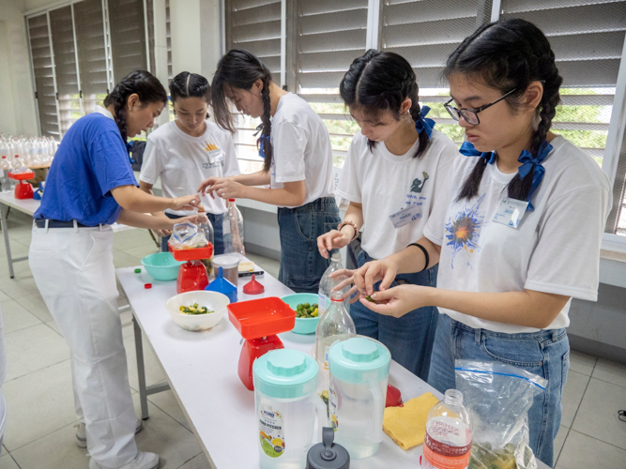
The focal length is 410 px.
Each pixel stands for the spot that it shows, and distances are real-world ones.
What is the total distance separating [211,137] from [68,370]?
5.55ft

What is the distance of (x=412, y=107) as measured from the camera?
1.43 metres

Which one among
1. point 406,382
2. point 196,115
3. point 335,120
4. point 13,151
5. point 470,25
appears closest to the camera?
point 406,382

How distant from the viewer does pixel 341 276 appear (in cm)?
118

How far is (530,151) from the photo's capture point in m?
0.96

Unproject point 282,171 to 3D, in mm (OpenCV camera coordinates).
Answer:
(-134, -275, 1800)

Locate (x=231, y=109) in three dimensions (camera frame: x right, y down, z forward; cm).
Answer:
(-44, -68, 225)

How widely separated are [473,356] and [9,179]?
483 cm

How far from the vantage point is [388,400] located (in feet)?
3.40

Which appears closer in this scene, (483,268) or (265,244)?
(483,268)

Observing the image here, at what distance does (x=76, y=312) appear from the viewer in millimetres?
1603

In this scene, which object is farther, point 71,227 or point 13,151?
point 13,151

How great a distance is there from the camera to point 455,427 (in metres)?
0.76

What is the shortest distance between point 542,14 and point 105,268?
9.39 feet

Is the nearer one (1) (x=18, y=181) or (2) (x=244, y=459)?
(2) (x=244, y=459)

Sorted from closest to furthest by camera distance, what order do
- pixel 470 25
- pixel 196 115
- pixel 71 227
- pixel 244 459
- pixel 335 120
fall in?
pixel 244 459, pixel 71 227, pixel 196 115, pixel 470 25, pixel 335 120

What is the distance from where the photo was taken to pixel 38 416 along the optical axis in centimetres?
216

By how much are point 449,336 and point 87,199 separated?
1375 millimetres

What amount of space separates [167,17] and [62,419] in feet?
13.8

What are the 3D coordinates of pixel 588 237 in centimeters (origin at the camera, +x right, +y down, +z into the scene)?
(57, 1, 86)

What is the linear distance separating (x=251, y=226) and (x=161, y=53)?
7.22 feet

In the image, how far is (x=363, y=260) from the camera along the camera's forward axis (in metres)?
1.64

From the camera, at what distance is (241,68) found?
1802 millimetres
